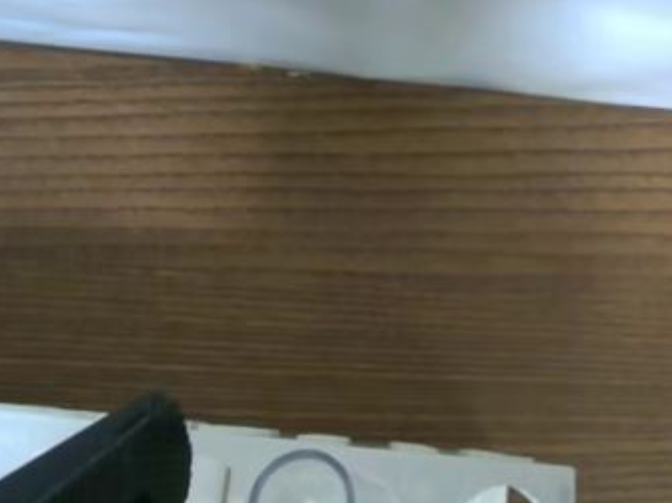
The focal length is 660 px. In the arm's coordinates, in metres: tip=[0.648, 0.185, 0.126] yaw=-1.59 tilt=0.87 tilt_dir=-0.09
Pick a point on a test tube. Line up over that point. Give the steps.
Test tube: at (299, 501)
Going straight down, the gripper lands at: (419, 449)
Gap right in the picture ≈ -0.025 m
Gap up in the picture ≈ -0.011 m
Picture right, in the arm's axes = (cos(yaw), sin(yaw)) = (cos(-1.59), sin(-1.59)) = (-0.019, -1.000)
Picture up, in the arm's axes = (-sin(yaw), cos(yaw)) = (1.000, -0.019)
Move = gap right × picture right + gap up × picture up = -0.025 × (-0.019, -1.000) + (-0.011) × (1.000, -0.019) = (-0.011, 0.025) m
New position = tip + move = (0.648, 0.185) + (-0.011, 0.025) = (0.637, 0.210) m
Distance to move = √((-0.011)² + 0.025²) = 0.027 m
Lined up before moving (within 0.02 m)? 0.027 ≥ 0.02, so no
